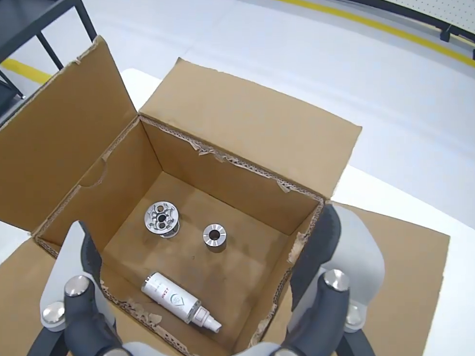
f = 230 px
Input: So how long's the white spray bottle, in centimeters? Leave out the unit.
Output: 13.4
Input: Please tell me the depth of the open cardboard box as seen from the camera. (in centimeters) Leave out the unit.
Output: 38.1
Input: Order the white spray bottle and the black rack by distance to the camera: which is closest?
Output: white spray bottle
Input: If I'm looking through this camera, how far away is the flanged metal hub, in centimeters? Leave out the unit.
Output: 39.7
